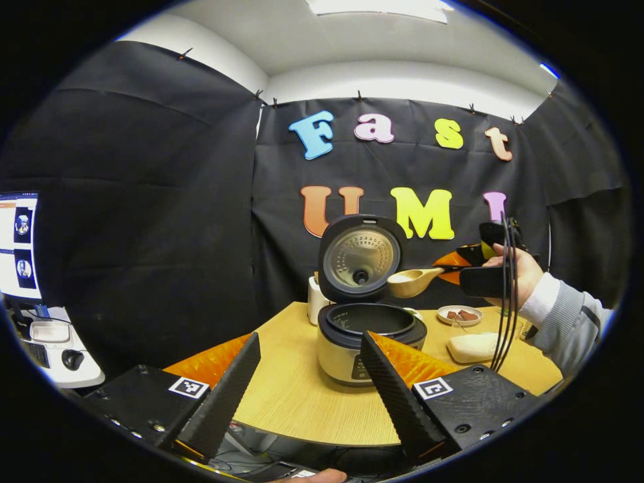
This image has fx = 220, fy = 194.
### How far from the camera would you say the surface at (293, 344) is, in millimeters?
541 mm

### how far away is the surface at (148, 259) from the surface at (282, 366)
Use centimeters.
65.9 cm

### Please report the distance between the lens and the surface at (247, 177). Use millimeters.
1046 mm

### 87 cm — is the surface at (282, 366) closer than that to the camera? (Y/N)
Y

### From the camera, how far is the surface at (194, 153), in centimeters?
76.3 cm

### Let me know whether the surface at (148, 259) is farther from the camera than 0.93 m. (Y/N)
N

